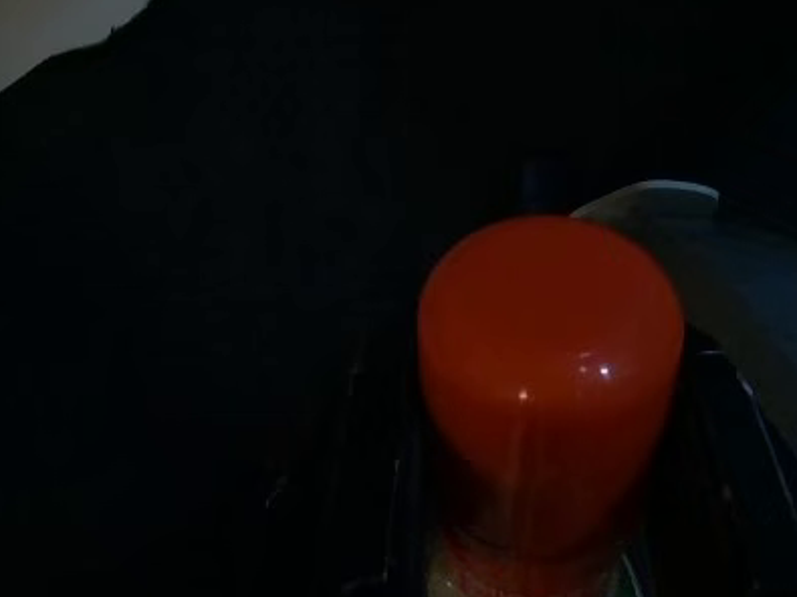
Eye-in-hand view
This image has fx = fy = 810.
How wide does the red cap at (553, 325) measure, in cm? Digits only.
2.4
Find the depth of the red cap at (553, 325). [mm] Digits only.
74
